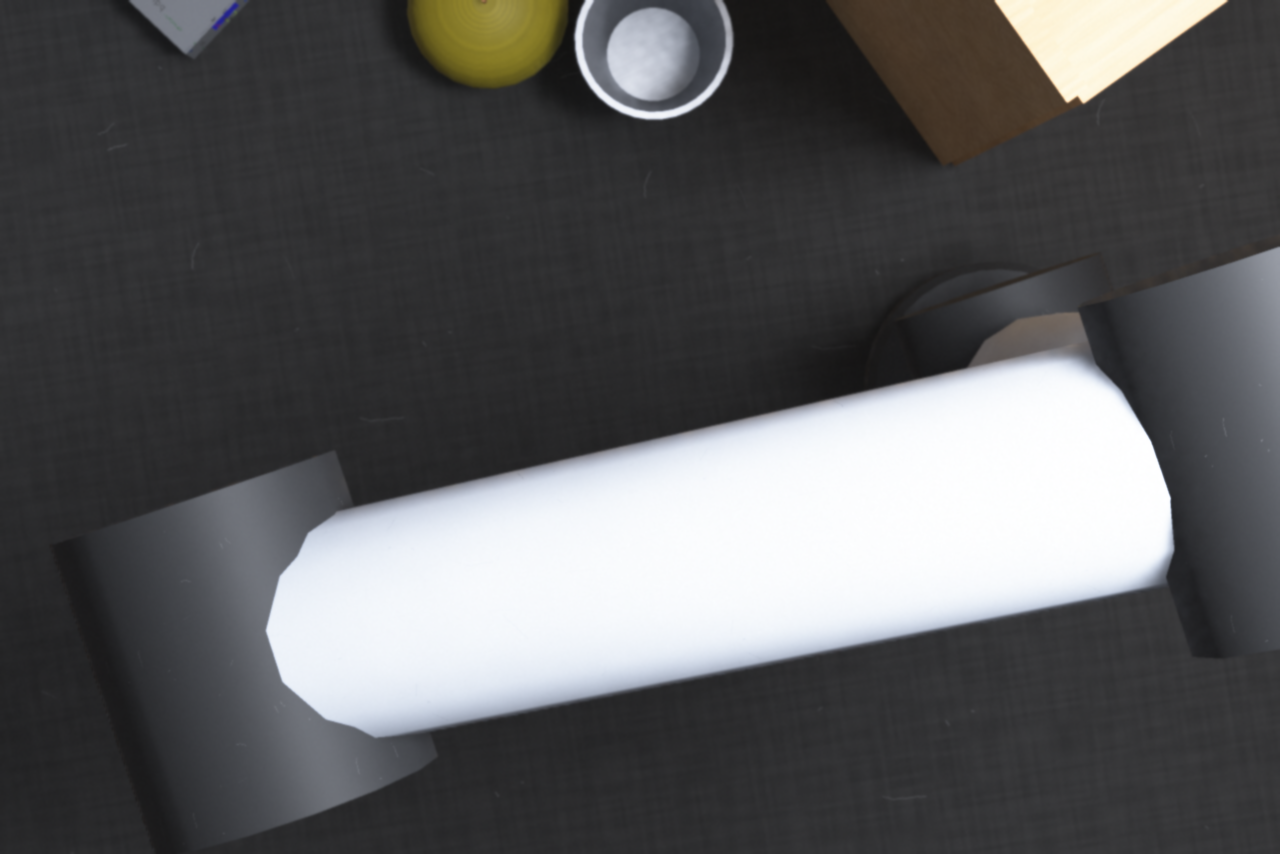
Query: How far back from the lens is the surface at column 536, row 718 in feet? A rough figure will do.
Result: About 6 feet
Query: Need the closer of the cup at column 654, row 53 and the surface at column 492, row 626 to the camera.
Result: The surface at column 492, row 626
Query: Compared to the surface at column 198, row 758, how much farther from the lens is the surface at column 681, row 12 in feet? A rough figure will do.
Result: About 2 feet
